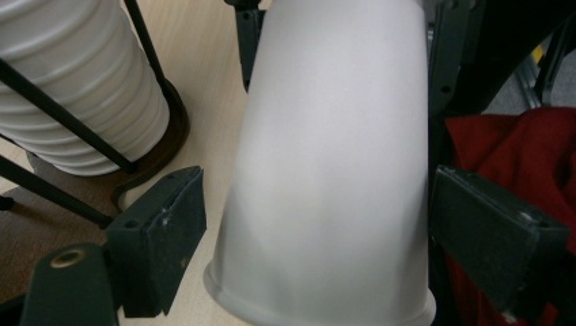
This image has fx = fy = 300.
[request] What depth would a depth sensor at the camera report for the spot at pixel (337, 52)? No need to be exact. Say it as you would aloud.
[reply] Eight centimetres
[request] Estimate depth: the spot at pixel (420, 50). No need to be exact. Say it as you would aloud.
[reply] Nine centimetres
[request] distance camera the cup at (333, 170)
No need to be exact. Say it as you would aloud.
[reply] Seven centimetres
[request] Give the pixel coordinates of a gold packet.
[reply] Not in view
